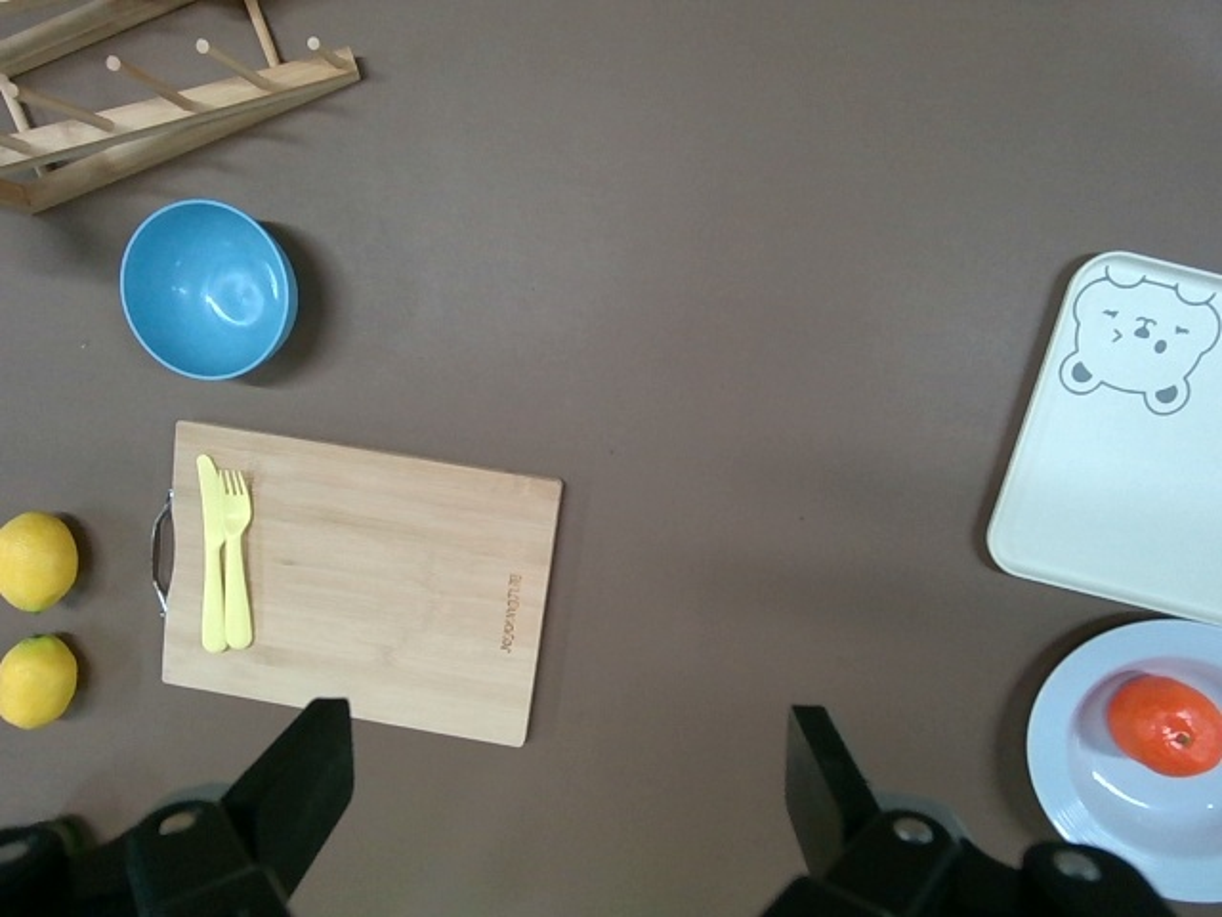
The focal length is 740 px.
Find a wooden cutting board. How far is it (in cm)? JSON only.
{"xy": [401, 568], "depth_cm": 62.7}
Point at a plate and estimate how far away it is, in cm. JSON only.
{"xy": [1104, 801], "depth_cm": 63.0}
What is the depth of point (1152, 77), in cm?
55.3
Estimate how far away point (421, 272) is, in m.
0.600
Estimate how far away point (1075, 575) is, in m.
0.605
